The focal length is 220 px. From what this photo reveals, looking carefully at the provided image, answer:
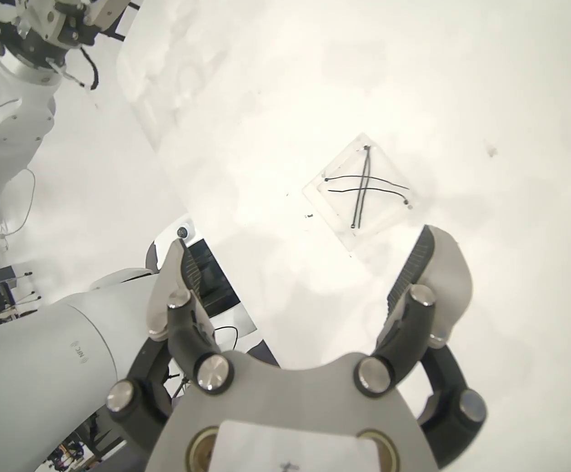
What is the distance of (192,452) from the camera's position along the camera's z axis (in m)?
0.047

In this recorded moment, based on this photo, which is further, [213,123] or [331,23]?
[213,123]

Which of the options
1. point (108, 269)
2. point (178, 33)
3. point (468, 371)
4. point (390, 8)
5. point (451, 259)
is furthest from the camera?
point (108, 269)

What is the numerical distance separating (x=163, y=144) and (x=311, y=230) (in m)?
0.321

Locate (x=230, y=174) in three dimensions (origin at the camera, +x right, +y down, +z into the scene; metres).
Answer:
(-0.083, -0.095, 0.338)

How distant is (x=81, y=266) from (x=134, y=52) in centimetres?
274.8

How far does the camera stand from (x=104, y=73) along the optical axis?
1550 mm

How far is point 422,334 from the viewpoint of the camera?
0.225ft

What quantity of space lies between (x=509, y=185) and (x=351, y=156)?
155 mm

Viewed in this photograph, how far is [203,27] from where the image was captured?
0.964 ft

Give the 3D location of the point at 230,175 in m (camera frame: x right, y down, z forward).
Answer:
(-0.082, -0.094, 0.338)

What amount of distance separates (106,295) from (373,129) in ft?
1.787

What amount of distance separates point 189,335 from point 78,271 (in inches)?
124.88

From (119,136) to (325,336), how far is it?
200.8 cm

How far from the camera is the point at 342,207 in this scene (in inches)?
10.74

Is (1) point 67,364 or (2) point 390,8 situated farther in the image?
(1) point 67,364

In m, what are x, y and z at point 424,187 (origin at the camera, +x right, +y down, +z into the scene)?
(0.151, -0.051, 0.227)

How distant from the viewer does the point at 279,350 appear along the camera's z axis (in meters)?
0.388

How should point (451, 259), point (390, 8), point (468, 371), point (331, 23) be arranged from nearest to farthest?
point (451, 259) → point (390, 8) → point (331, 23) → point (468, 371)

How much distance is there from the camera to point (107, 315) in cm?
40.2

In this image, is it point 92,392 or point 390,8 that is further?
point 92,392

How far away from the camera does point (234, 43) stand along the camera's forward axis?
0.279 meters

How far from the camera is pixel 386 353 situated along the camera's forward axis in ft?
0.215
